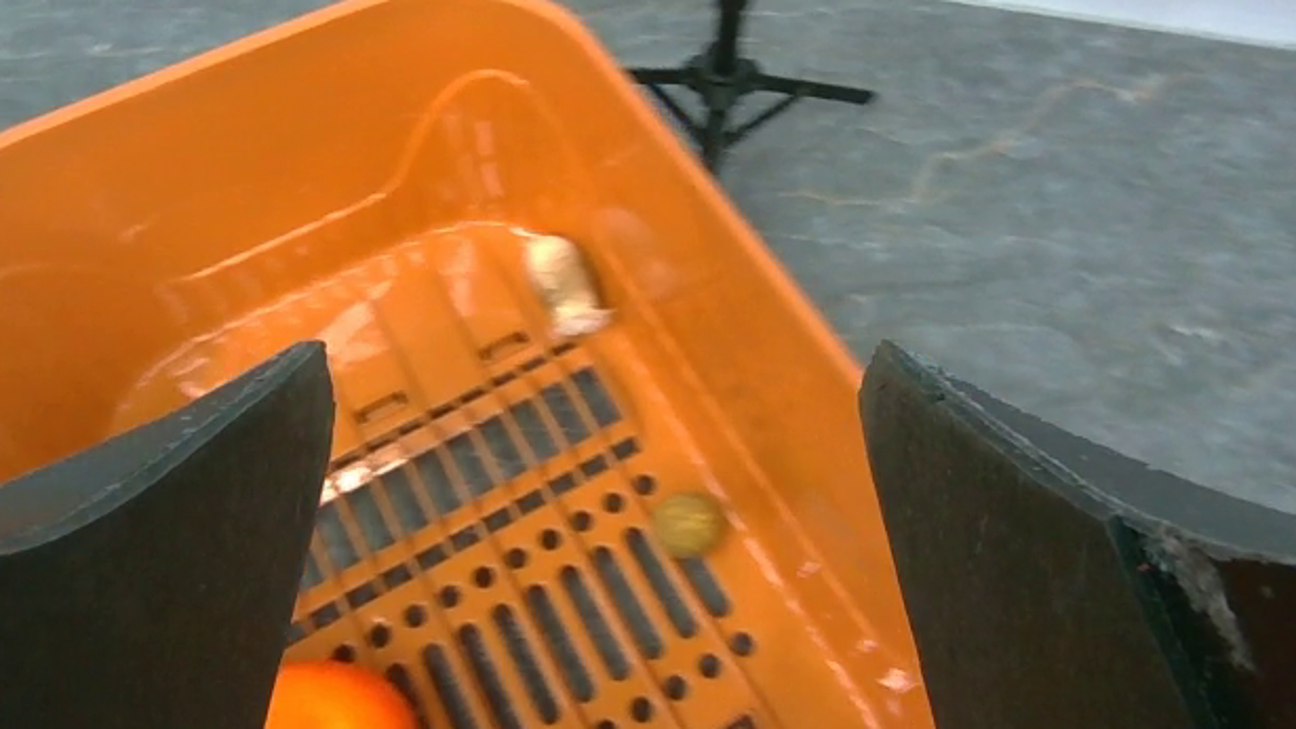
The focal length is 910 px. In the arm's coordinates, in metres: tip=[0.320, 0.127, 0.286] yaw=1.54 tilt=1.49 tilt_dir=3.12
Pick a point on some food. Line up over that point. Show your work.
Food: pixel (688, 515)
Where the gripper would land: (615, 666)
Offset right in the picture ≈ 0.030 m
Offset up in the picture ≈ 0.055 m
Picture right, in the arm's axes = (cos(yaw), sin(yaw)) = (cos(1.54), sin(1.54)) = (0.031, 1.000)
Picture up, in the arm's axes = (-sin(yaw), cos(yaw)) = (-1.000, 0.031)
Move = offset right × picture right + offset up × picture up = 0.030 × (0.031, 1.000) + 0.055 × (-1.000, 0.031) = (-0.054, 0.032) m
New position = tip + move = (0.320, 0.127) + (-0.054, 0.032) = (0.266, 0.159) m
Length of the move = √((-0.054)² + 0.032²) = 0.063 m
Already lined up (within 0.02 m)? 0.063 ≥ 0.02, so no
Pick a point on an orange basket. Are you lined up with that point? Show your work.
Orange basket: pixel (298, 190)
Where the gripper would land: (615, 666)
Offset right in the picture ≈ -0.143 m
Offset up in the picture ≈ 0.188 m
Picture right, in the arm's axes = (cos(yaw), sin(yaw)) = (cos(1.54), sin(1.54)) = (0.031, 1.000)
Picture up, in the arm's axes = (-sin(yaw), cos(yaw)) = (-1.000, 0.031)
Move = offset right × picture right + offset up × picture up = -0.143 × (0.031, 1.000) + 0.188 × (-1.000, 0.031) = (-0.192, -0.137) m
New position = tip + move = (0.320, 0.127) + (-0.192, -0.137) = (0.128, -0.010) m
Length of the move = √((-0.192)² + (-0.137)²) = 0.236 m
Lined up (within 0.02 m)? 0.236 ≥ 0.02, so no
